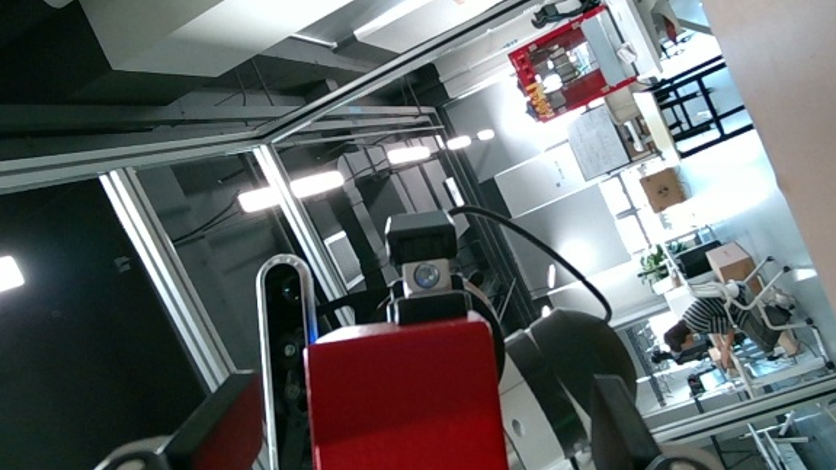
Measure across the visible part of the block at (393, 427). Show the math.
True size ≈ 6.0 cm
Edge pixels: (311, 437), (501, 415)
Size in the image = sqrt((501 - 311)^2 + (437 - 415)^2) = 191 px
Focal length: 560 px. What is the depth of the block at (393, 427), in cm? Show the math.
Depth = focal length * true size / size in the image = 560 * 6.0 / 191 = 17.6 cm
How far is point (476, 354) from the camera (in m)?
0.183
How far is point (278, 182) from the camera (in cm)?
158.3
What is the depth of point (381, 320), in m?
0.310
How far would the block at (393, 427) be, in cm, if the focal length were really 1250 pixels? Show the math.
Depth = focal length * true size / size in the image = 1250 * 6.0 / 191 = 39.3 cm
